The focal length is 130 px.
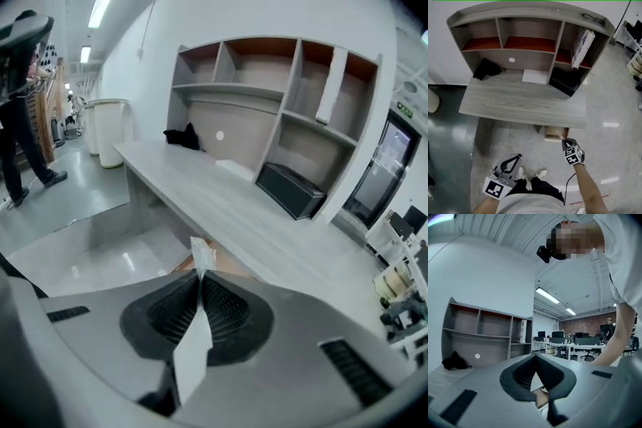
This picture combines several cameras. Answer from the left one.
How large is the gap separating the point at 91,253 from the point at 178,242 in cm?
70.3

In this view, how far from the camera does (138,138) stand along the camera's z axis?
1.226m

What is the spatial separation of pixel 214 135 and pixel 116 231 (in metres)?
0.983

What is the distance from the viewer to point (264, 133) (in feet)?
1.592

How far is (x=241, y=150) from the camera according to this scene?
584 mm

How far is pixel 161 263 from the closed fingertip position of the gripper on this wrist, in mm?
861

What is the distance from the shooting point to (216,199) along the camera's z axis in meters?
0.338

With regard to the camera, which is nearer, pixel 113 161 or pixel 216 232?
pixel 216 232

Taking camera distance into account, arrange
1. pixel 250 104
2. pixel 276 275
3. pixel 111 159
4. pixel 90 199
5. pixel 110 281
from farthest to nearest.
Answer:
pixel 111 159
pixel 90 199
pixel 110 281
pixel 250 104
pixel 276 275

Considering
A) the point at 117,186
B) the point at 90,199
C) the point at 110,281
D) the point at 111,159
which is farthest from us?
the point at 111,159

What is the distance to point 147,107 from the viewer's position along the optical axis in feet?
2.942

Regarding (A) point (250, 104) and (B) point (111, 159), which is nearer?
(A) point (250, 104)

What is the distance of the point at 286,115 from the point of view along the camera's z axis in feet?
1.081

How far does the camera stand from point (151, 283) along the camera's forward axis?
0.076m

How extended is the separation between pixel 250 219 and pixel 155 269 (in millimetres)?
776

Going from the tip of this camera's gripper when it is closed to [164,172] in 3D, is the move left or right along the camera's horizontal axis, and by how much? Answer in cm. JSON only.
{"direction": "left", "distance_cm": 14.8}

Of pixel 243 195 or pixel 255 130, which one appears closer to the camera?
pixel 243 195

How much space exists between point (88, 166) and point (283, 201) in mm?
1975

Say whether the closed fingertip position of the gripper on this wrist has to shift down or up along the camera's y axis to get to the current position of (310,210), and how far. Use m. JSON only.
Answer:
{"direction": "up", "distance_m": 0.060}

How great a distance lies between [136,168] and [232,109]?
0.528 meters

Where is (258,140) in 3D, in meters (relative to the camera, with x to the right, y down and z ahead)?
(0.210, -0.331, 0.517)

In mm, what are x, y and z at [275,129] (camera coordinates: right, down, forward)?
(210, -279, 355)

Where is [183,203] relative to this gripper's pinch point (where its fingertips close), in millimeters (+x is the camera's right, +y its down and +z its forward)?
(-55, -74, 186)

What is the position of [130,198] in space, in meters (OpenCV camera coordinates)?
(-0.545, -0.100, 0.723)

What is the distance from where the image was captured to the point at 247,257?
8.80 inches

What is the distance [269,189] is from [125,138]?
1969 millimetres

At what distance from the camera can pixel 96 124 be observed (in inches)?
32.13
